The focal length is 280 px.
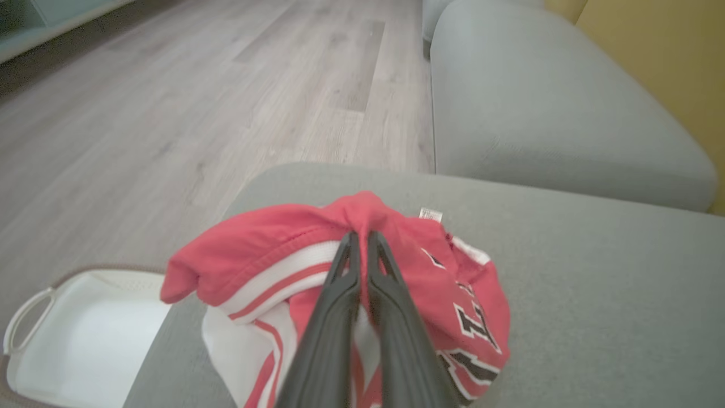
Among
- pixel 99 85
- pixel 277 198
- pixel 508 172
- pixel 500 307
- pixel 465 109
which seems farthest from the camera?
pixel 99 85

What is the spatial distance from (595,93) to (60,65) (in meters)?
2.203

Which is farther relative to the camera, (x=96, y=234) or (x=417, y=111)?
(x=417, y=111)

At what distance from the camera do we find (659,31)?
0.780m

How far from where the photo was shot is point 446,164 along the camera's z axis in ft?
2.341

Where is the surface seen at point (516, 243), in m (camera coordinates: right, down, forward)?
(0.187, 0.033, 0.333)

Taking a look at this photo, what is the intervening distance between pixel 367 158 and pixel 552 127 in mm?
581

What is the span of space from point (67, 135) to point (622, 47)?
2.025 m

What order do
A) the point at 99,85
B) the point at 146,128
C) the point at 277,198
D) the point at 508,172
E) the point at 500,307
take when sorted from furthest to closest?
1. the point at 99,85
2. the point at 146,128
3. the point at 508,172
4. the point at 277,198
5. the point at 500,307

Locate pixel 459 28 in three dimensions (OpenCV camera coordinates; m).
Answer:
(0.355, -0.690, 0.996)

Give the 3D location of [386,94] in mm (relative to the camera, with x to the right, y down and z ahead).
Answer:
(111, -571, 1297)

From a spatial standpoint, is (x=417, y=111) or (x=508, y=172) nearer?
(x=508, y=172)

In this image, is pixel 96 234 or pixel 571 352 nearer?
pixel 571 352

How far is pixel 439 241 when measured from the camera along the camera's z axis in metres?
0.260

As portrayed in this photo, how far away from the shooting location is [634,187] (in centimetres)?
54.8

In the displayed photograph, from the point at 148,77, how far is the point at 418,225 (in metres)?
1.579

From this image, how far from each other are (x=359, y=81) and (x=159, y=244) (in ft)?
3.642

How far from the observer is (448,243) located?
0.271m

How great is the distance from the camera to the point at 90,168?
0.872 metres

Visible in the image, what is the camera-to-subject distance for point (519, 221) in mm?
361

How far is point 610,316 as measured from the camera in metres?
0.276

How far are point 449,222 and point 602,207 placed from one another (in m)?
0.251

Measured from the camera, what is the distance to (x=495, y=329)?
229 millimetres
